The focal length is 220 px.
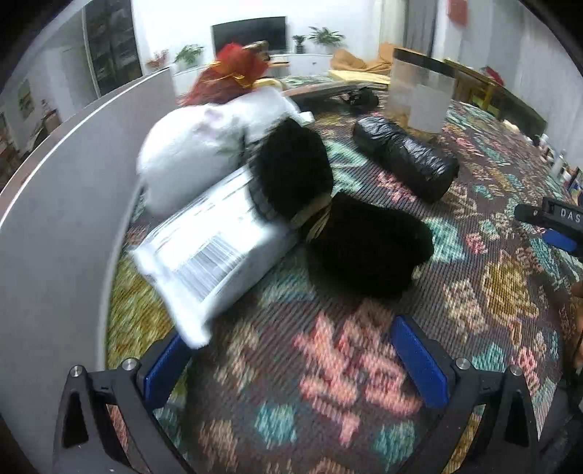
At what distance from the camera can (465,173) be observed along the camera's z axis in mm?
231

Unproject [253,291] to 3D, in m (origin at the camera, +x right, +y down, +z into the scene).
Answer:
(-0.027, 0.026, 0.141)

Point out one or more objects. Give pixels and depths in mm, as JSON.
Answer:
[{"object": "black plush", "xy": [349, 233], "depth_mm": 117}]

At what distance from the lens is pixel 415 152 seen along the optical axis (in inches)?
6.80

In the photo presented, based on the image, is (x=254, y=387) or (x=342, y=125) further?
(x=342, y=125)

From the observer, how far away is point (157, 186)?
0.133 m

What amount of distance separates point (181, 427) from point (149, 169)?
0.543 feet

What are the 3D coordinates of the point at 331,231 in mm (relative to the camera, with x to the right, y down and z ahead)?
(20, -10, 120)

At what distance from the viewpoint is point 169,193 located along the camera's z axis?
13.9 cm

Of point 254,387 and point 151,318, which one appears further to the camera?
point 151,318

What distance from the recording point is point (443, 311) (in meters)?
0.128

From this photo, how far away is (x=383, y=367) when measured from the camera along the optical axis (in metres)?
0.111

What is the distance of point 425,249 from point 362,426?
10.6 centimetres

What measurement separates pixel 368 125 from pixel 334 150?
52 millimetres

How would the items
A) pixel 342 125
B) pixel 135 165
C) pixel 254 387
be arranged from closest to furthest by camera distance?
pixel 254 387, pixel 135 165, pixel 342 125

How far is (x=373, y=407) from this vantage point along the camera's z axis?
0.097 meters

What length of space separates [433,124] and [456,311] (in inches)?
9.32

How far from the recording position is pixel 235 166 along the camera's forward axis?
15.6 centimetres
